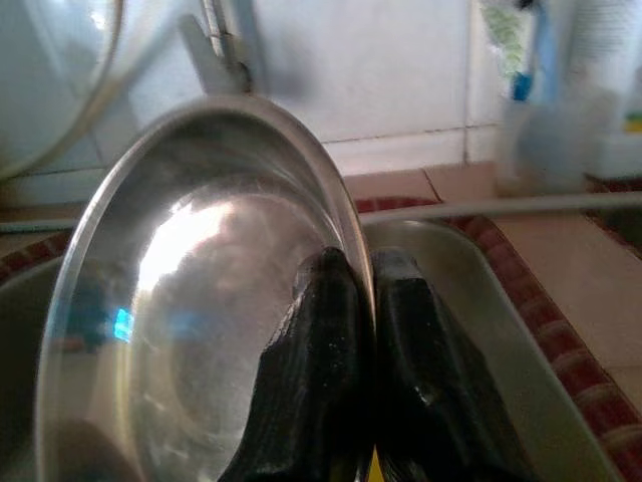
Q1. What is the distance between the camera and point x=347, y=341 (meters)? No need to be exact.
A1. Roughly 0.06 meters from the viewpoint.

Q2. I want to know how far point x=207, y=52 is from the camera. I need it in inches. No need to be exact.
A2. Around 12 inches.

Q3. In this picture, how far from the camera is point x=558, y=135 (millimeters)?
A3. 295 millimeters or so.

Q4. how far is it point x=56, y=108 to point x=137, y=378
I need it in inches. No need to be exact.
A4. Roughly 14 inches.

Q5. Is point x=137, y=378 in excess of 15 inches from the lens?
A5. No.

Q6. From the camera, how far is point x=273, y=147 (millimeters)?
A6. The camera is 126 millimeters from point x=273, y=147.

